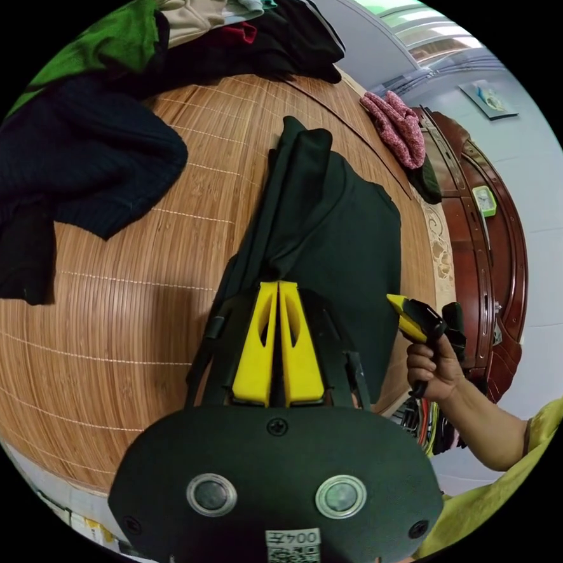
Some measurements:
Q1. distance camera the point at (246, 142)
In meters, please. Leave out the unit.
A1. 0.195

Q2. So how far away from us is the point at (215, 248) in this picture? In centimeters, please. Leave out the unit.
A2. 16.4

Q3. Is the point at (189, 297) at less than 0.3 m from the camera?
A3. yes

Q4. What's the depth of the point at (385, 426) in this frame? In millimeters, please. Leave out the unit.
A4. 43

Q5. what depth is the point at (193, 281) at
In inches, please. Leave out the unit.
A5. 5.9

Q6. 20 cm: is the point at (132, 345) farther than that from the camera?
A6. no

